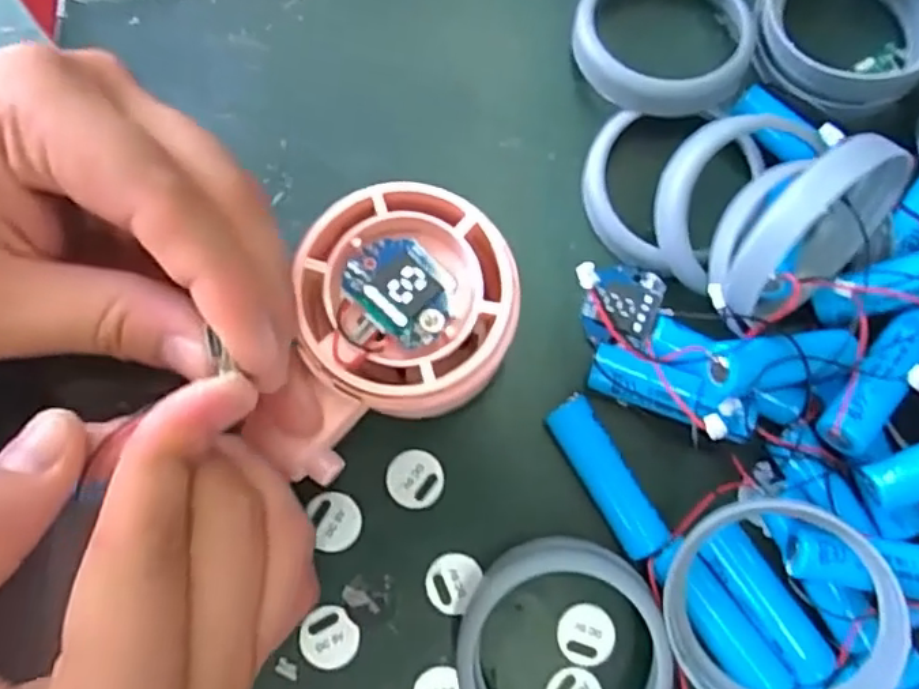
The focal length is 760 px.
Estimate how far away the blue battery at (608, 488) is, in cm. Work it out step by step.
Endpoints: (560, 405), (657, 558)
True size ≈ 5.4 cm
Size in pixels = √((657 − 560)² + (558 − 405)²) = 181 px
Depth = focal length × true size / size in pixels = 760 × 5.4 / 181 = 22.7 cm
